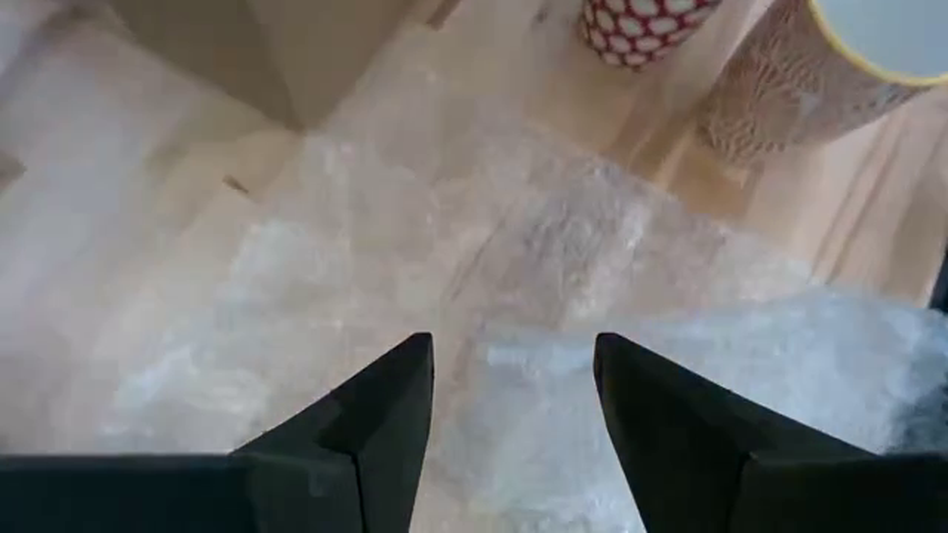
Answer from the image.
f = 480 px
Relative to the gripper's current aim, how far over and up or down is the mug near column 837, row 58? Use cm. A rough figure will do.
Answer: 15 centimetres to the right, 7 centimetres up
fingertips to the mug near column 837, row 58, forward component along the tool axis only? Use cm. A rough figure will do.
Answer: 14 centimetres
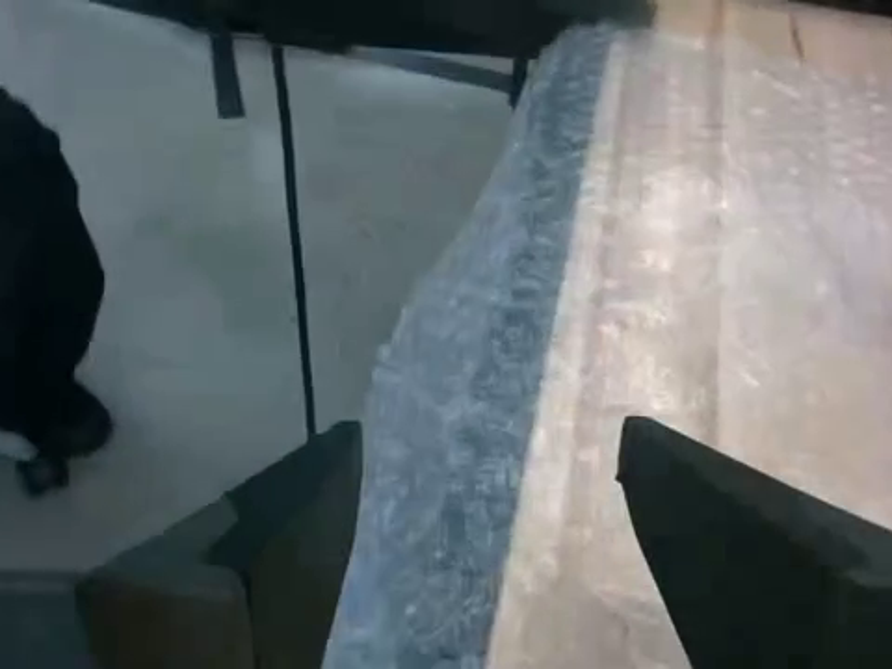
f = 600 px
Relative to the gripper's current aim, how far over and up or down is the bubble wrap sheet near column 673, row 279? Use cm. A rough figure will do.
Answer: 7 centimetres to the right, 0 centimetres up
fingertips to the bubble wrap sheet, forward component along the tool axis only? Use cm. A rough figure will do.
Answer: 11 centimetres
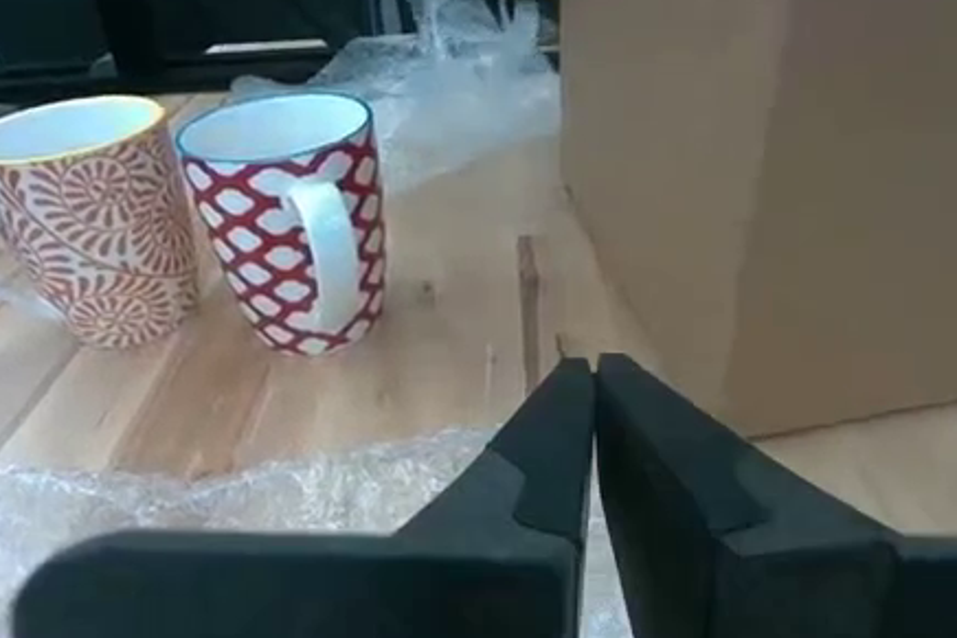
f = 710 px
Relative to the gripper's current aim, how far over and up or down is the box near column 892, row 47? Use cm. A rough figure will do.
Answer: 9 centimetres to the right, 4 centimetres up
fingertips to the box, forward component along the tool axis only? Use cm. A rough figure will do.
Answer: 10 centimetres
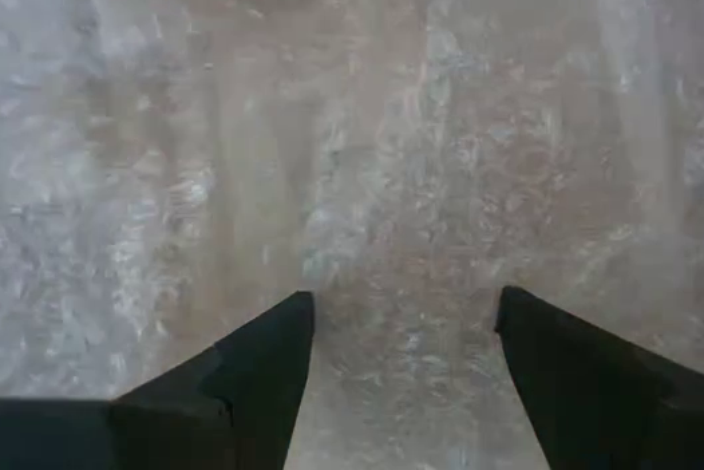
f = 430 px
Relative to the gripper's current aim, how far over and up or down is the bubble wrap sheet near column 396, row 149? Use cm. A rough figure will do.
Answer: 0 centimetres to the left, 4 centimetres up
